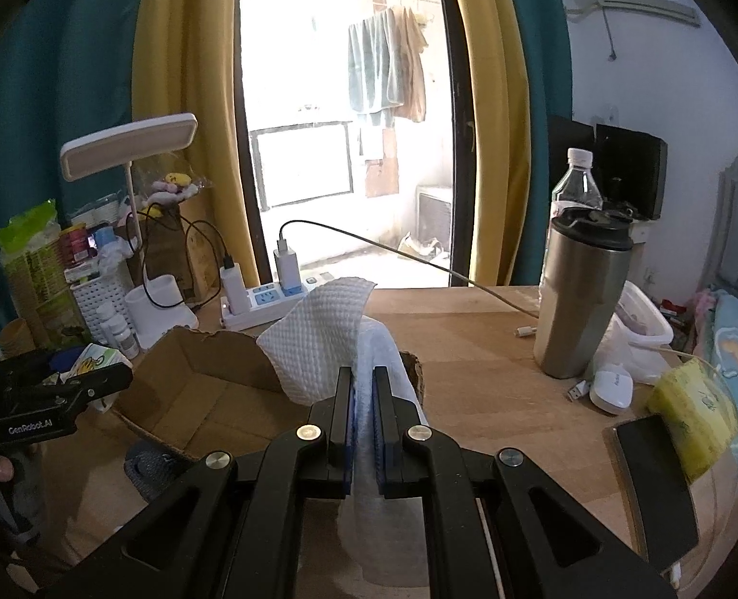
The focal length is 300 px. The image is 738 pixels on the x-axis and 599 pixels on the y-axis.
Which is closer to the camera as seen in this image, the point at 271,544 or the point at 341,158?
the point at 271,544

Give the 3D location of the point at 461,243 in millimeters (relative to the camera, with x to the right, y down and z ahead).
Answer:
(393, -237, 1195)

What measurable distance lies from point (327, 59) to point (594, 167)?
162.7 centimetres

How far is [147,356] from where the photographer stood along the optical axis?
0.233 metres

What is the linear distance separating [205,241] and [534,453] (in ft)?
1.885

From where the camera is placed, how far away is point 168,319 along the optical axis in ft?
1.240

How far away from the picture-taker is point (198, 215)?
1.503ft

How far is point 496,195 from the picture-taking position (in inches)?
31.46

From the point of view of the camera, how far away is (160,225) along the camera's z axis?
370 millimetres

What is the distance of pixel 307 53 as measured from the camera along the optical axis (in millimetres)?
1283

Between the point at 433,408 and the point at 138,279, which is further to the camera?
the point at 138,279

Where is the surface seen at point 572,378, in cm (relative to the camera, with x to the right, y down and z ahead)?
(21.9, 8.5, 25.5)

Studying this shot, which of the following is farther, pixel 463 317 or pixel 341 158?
pixel 341 158

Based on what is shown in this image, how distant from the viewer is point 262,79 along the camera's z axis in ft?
4.575

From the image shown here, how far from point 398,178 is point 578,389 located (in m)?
1.635

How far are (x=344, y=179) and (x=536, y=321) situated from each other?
1.745 metres

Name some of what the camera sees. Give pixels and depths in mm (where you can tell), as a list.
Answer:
- yellow sponge [692, 415]
- white embossed paper towel [316, 338]: 144 mm
- steel tumbler [583, 296]: 210 mm
- wooden desk [461, 338]: 343 mm
- open cardboard box [206, 367]: 290 mm

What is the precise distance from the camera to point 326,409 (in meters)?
0.092
